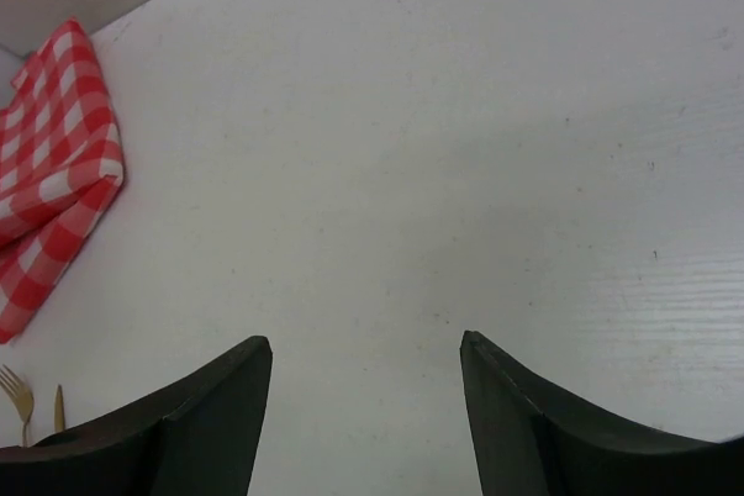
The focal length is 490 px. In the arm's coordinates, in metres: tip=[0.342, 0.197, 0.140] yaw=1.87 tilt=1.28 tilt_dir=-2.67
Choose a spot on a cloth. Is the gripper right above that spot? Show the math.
Cloth: pixel (47, 186)
Spot straight below the gripper: (490, 389)
Offset right in the image ≈ -0.393 m
Offset up in the image ≈ 0.212 m
Image right, in the arm's axes = (cos(yaw), sin(yaw)) = (cos(1.87), sin(1.87)) = (-0.295, 0.956)
Image up, in the arm's axes = (-sin(yaw), cos(yaw)) = (-0.956, -0.295)
Move = offset right * image right + offset up * image up = -0.393 * (-0.295, 0.956) + 0.212 * (-0.956, -0.295) = (-0.087, -0.438) m
Goal = tip + move = (0.342, 0.197) + (-0.087, -0.438) = (0.255, -0.241) m
Distance to move = sqrt((-0.087)^2 + (-0.438)^2) = 0.447 m
Lined up (within 0.02 m)? 0.447 >= 0.02, so no
